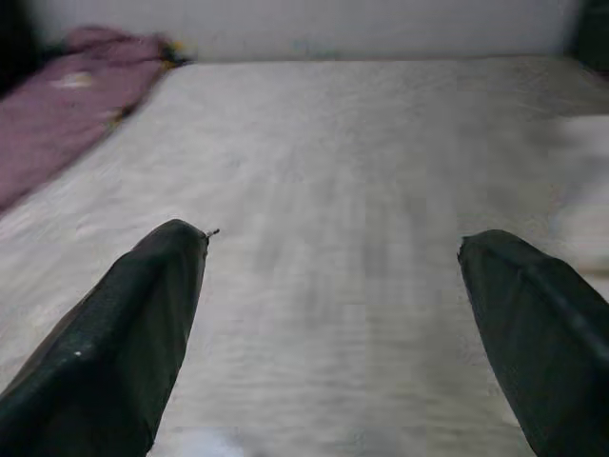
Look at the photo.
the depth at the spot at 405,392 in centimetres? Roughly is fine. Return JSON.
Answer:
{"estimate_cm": 40}
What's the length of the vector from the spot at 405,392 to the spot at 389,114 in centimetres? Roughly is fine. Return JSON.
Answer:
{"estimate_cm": 70}
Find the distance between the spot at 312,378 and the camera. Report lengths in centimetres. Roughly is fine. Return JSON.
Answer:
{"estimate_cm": 42}
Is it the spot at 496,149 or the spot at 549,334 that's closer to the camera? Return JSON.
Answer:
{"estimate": "spot at 549,334"}
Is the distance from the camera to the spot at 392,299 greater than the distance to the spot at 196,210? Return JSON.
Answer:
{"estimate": false}
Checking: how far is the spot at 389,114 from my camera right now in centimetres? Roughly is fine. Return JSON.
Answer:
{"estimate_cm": 94}
